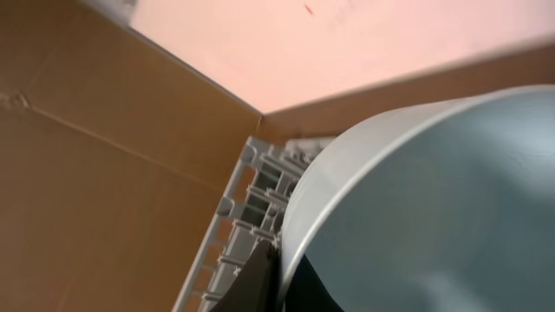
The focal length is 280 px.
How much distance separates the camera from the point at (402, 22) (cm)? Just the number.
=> 32.7
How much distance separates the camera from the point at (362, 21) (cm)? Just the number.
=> 34.5
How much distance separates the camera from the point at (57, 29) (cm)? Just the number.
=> 47.8
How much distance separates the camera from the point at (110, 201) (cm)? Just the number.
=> 52.7
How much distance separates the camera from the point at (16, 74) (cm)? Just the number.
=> 44.9
